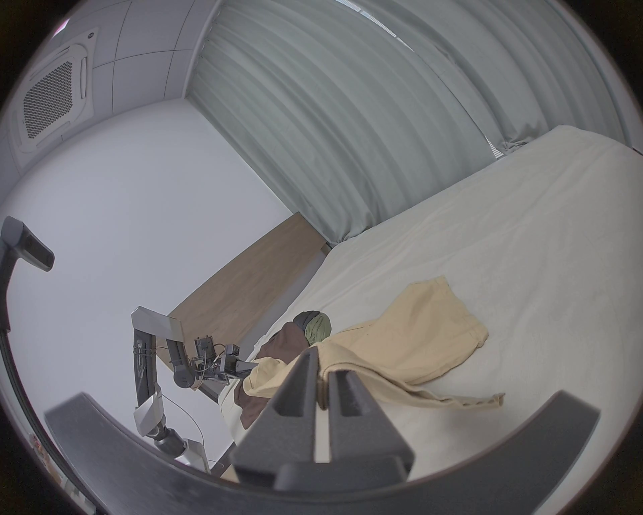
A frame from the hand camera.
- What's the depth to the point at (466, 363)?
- It's 215 mm away.
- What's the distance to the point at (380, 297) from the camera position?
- About 564 mm.
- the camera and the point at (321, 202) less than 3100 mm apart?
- yes
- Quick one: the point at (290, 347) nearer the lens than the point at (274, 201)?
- yes
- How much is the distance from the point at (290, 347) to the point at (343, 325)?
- Approximately 218 mm.
